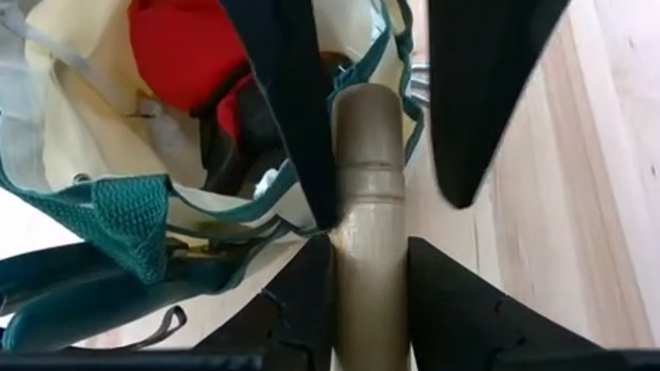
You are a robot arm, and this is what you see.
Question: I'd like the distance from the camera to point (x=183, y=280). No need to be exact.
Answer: Around 166 mm.

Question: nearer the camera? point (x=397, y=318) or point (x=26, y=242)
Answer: That's point (x=397, y=318).

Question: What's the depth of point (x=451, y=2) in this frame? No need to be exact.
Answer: Around 96 mm.

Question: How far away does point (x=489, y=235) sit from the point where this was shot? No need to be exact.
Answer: Estimated at 271 mm.

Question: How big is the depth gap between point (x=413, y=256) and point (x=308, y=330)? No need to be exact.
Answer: Something like 31 mm.

